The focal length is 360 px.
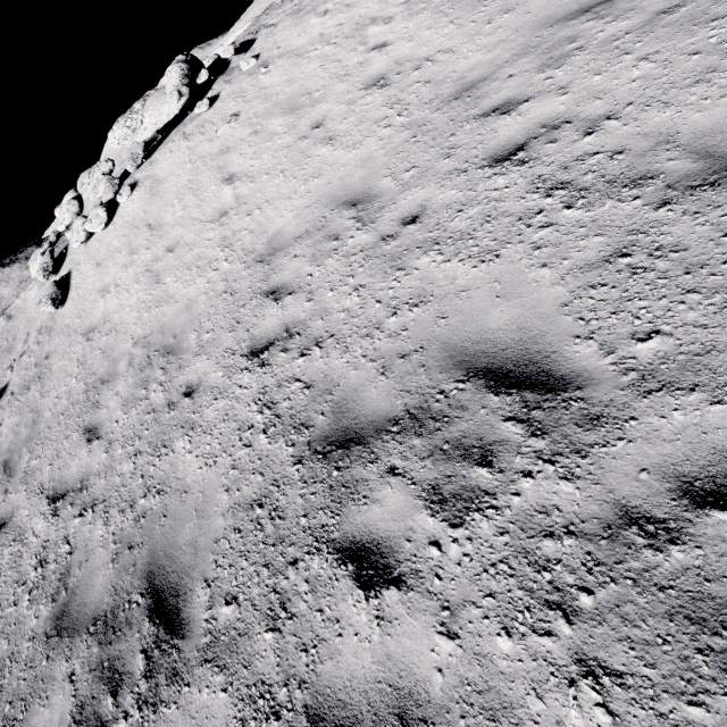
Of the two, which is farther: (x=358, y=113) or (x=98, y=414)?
(x=358, y=113)

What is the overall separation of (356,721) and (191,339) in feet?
18.5

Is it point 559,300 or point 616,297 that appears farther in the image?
point 559,300

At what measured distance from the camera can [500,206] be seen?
4180 millimetres

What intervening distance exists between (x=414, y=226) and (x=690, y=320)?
3.16 metres

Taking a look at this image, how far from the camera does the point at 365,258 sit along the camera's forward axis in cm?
504

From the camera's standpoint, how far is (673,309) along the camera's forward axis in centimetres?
267

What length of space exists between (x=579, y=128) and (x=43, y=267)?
43.9ft

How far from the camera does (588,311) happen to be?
9.87ft

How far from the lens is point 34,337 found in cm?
968

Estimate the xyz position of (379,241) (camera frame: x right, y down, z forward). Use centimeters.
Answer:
(23, -169, 504)

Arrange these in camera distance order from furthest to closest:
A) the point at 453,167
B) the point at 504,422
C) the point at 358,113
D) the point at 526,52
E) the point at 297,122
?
the point at 297,122 > the point at 358,113 > the point at 526,52 > the point at 453,167 > the point at 504,422

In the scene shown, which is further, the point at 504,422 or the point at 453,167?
the point at 453,167

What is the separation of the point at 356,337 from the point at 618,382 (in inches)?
105

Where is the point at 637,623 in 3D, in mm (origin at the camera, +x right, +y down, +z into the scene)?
(1458, 1379, 1932)

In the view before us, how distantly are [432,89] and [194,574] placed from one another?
790 centimetres

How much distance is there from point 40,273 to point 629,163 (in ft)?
45.2

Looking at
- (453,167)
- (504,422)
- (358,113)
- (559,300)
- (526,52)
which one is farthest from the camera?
(358,113)

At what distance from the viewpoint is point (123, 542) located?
4.64m

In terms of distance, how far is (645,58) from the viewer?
4074 mm

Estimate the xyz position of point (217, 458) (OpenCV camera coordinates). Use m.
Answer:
(-1.84, 1.19, 4.57)

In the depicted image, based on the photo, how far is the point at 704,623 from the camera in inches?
71.3

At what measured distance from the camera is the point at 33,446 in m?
6.96
